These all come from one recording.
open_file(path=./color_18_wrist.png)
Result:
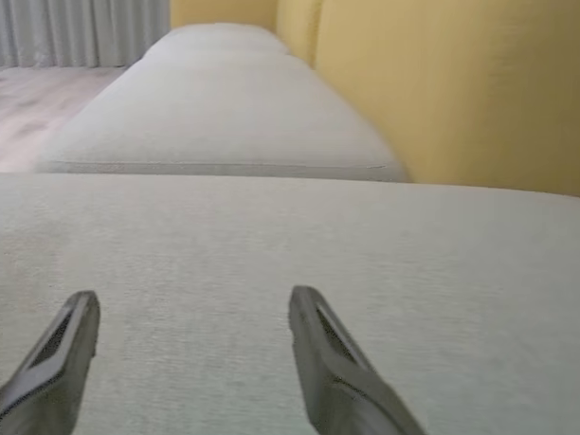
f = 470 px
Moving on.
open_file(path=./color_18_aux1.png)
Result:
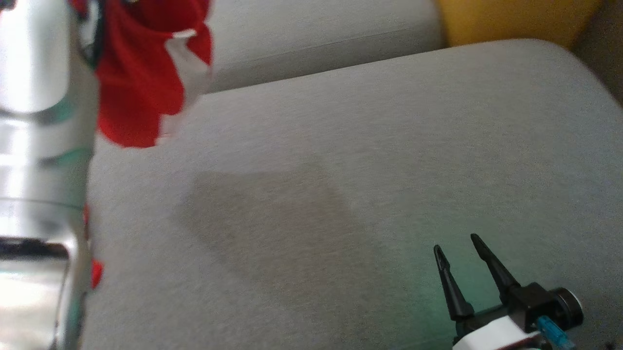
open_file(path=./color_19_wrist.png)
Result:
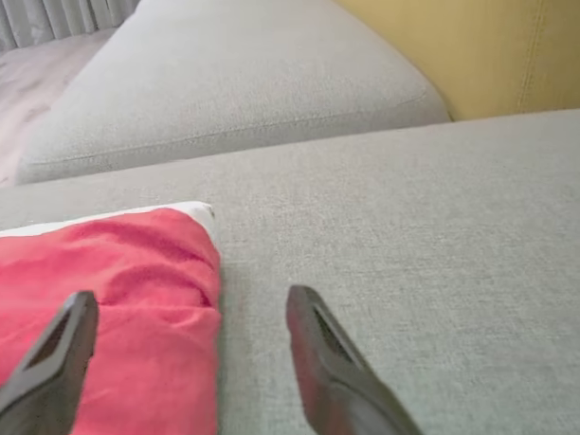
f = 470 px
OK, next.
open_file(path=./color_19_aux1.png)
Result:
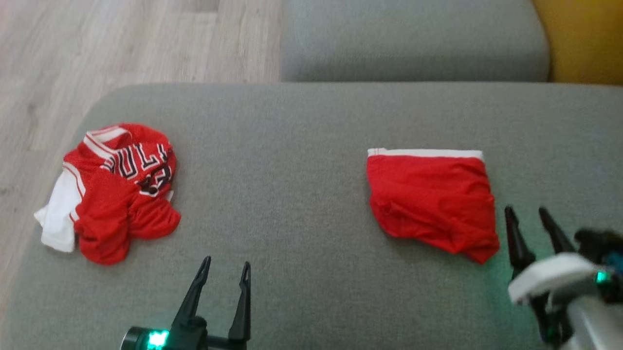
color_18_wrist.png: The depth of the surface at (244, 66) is 4.0 ft.
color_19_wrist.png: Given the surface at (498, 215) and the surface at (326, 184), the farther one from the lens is the surface at (326, 184).
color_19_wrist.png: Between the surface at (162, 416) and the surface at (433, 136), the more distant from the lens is the surface at (433, 136).
